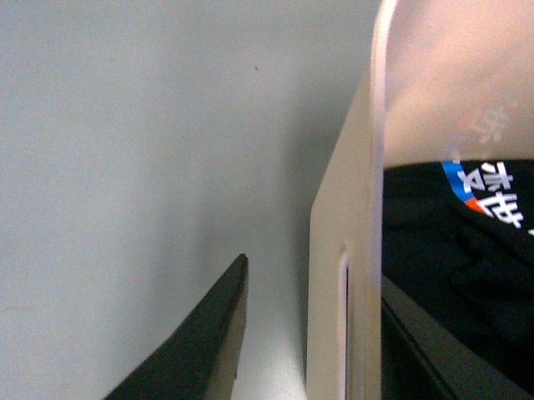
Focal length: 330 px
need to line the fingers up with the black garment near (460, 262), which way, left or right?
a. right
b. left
a.
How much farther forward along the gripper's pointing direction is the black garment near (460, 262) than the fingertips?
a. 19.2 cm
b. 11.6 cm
b.
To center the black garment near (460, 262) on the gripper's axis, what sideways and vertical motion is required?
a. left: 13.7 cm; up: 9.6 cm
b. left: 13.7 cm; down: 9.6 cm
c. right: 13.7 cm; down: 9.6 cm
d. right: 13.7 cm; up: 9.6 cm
c.
